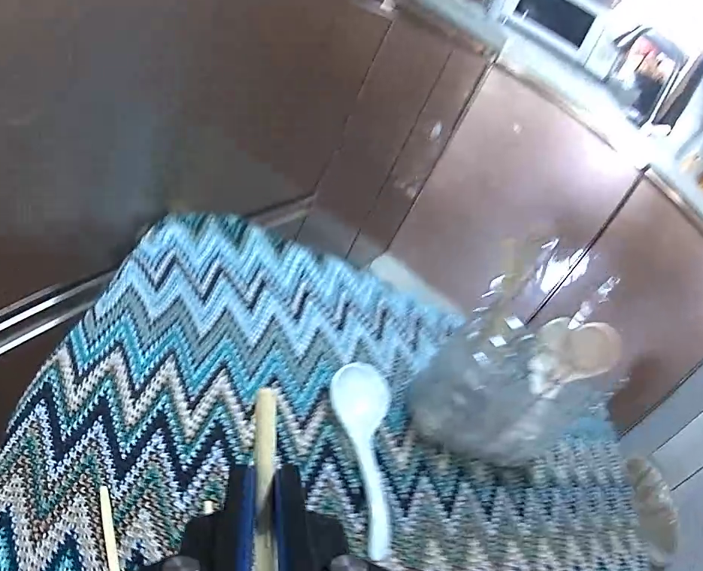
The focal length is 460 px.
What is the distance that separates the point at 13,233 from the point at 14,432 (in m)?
0.158

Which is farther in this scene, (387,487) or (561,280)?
(561,280)

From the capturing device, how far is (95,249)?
378 mm

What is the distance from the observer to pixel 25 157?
0.252 meters

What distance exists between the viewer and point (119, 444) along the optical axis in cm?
24.5

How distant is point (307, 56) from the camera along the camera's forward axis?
0.462m

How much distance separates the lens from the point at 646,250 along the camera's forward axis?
39.07 inches

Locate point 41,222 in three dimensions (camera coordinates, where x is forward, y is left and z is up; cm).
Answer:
(30.0, 23.6, 5.8)

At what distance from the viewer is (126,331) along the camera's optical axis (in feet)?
1.010

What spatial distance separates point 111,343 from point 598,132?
1108 mm

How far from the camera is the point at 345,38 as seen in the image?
49.4cm

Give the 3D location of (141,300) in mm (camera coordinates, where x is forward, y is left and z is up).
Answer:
(337, 164, -9)

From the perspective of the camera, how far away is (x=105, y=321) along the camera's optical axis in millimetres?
309

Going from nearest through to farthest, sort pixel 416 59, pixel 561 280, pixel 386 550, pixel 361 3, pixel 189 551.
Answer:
pixel 189 551
pixel 386 550
pixel 361 3
pixel 416 59
pixel 561 280

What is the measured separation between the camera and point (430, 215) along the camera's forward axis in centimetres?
127.3

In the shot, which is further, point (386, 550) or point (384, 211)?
point (384, 211)

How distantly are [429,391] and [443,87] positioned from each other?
2.390ft

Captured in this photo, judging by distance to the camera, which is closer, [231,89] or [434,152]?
[231,89]

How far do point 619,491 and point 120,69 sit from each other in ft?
2.087

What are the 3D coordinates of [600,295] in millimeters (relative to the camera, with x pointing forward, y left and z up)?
(1093, -660, -1)

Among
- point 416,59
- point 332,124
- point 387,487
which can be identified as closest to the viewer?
point 387,487

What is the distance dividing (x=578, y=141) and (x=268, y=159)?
2.730 feet

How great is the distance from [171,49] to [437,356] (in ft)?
1.053
